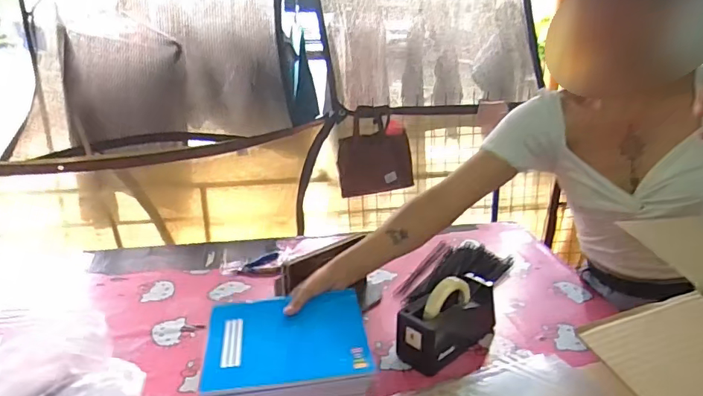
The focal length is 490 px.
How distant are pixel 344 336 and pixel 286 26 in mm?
1307

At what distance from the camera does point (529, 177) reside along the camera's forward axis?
6.796 feet

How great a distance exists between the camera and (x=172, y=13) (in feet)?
5.381

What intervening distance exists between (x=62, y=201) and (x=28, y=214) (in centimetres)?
11.9

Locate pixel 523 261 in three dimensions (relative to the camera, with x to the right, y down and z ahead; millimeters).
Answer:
(403, 149, 1146)

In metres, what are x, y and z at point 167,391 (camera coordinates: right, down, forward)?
(-0.287, 0.301, 0.760)

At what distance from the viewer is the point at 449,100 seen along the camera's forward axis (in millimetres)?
1897

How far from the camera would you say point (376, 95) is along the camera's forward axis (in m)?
1.929

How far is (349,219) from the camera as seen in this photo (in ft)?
6.352

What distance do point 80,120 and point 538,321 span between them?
1.569 metres

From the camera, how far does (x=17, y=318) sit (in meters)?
0.926

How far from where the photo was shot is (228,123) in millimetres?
1804

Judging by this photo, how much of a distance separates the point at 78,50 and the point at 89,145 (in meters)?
0.318

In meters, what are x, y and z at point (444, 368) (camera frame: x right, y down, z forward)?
(0.154, 0.281, 0.808)

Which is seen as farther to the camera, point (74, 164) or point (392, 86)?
point (392, 86)

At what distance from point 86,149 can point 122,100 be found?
0.215m

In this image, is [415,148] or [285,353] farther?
[415,148]

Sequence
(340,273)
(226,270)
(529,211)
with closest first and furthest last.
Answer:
(340,273), (226,270), (529,211)

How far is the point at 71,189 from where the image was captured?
191.0 cm

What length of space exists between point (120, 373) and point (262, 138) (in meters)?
1.220

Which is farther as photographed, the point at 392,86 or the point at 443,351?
the point at 392,86

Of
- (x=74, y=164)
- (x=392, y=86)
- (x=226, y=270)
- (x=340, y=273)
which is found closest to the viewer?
(x=340, y=273)

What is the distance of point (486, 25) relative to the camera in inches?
74.51
